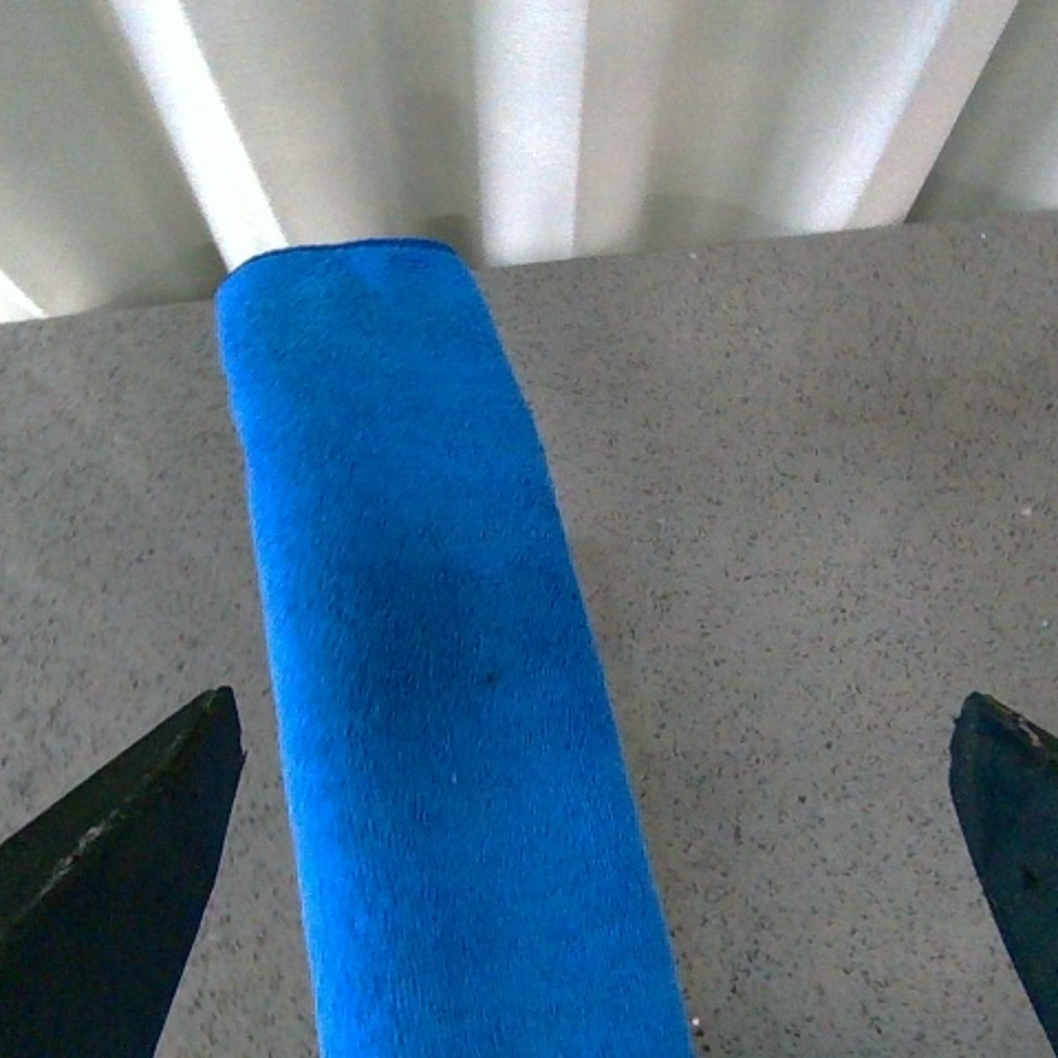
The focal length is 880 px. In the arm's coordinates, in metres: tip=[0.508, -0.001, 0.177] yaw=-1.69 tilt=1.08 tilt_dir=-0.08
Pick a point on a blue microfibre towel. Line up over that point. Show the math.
Blue microfibre towel: at (481, 913)
Going straight down, the gripper lands at: (577, 909)
Offset right in the image ≈ -0.022 m
Offset up in the image ≈ -0.002 m
Image right, in the arm's axes = (cos(yaw), sin(yaw)) = (cos(-1.69), sin(-1.69)) = (-0.119, -0.993)
Image up, in the arm's axes = (-sin(yaw), cos(yaw)) = (0.993, -0.119)
Move = offset right * image right + offset up * image up = -0.022 * (-0.119, -0.993) + (-0.002) * (0.993, -0.119) = (0.001, 0.022) m
Goal = tip + move = (0.508, -0.001) + (0.001, 0.022) = (0.509, 0.021) m
Length of the move = sqrt(0.001^2 + 0.022^2) = 0.022 m
Lined up already (within 0.02 m)? 0.022 >= 0.02, so no
